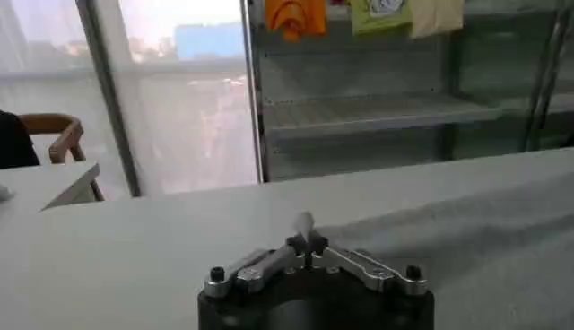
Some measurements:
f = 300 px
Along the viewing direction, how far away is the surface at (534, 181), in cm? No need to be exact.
43cm
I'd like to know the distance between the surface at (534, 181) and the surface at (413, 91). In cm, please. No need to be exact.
111cm
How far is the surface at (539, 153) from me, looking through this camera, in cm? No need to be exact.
54cm
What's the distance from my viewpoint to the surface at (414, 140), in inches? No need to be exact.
59in
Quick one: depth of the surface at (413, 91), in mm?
1439mm
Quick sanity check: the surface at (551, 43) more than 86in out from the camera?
No
